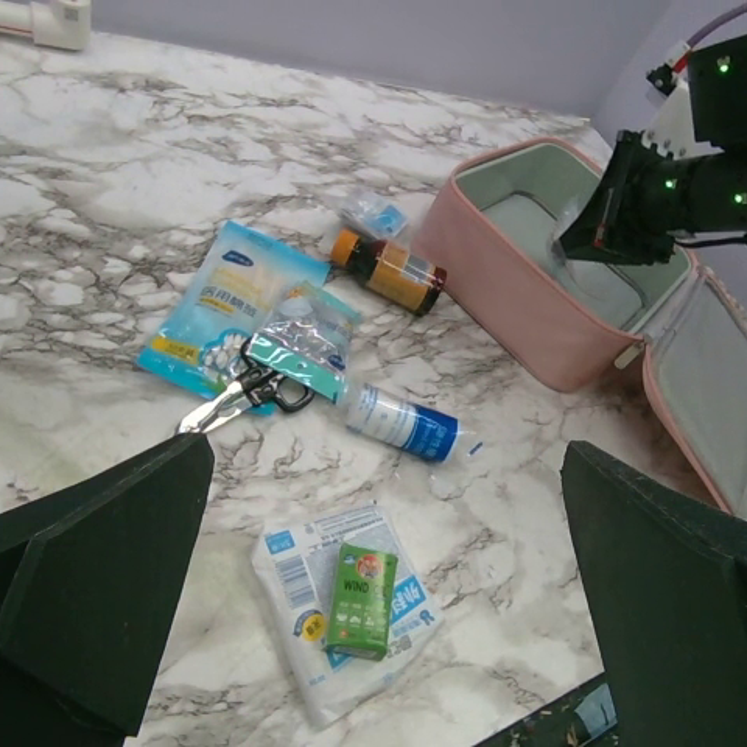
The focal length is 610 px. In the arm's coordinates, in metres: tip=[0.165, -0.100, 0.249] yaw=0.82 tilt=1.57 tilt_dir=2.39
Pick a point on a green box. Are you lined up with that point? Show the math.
Green box: pixel (364, 575)
Spot straight below the gripper: (220, 686)
Gap right in the picture ≈ 0.066 m
Gap up in the picture ≈ 0.059 m
Picture right, in the arm's axes = (cos(yaw), sin(yaw)) = (cos(0.82), sin(0.82)) = (0.682, 0.731)
Picture up, in the arm's axes = (-sin(yaw), cos(yaw)) = (-0.731, 0.682)
Move = gap right × picture right + gap up × picture up = 0.066 × (0.682, 0.731) + 0.059 × (-0.731, 0.682) = (0.002, 0.088) m
New position = tip + move = (0.165, -0.100) + (0.002, 0.088) = (0.167, -0.012) m
Distance to move = √(0.002² + 0.088²) = 0.088 m
Lined up (within 0.02 m)? 0.088 ≥ 0.02, so no
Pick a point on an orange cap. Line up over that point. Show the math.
Orange cap: pixel (347, 240)
Spot straight below the gripper: (220, 686)
Gap right in the picture ≈ 0.034 m
Gap up in the picture ≈ 0.342 m
Picture right, in the arm's axes = (cos(yaw), sin(yaw)) = (cos(0.82), sin(0.82)) = (0.682, 0.731)
Picture up, in the arm's axes = (-sin(yaw), cos(yaw)) = (-0.731, 0.682)
Move = gap right × picture right + gap up × picture up = 0.034 × (0.682, 0.731) + 0.342 × (-0.731, 0.682) = (-0.227, 0.258) m
New position = tip + move = (0.165, -0.100) + (-0.227, 0.258) = (-0.062, 0.158) m
Distance to move = √((-0.227)² + 0.258²) = 0.344 m
Lined up before the move (within 0.02 m)? 0.344 ≥ 0.02, so no
